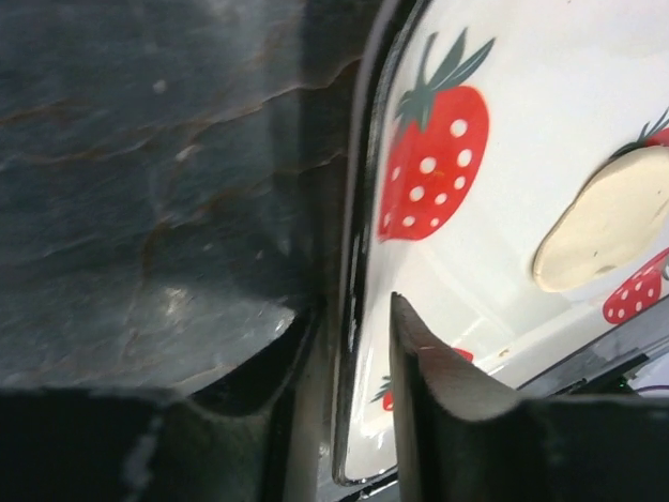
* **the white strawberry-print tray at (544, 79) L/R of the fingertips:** right
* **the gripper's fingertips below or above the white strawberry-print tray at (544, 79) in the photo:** below
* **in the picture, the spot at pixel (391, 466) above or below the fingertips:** below
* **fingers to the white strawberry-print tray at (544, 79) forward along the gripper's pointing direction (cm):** 4
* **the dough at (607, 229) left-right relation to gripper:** right
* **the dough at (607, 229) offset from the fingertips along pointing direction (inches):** 3
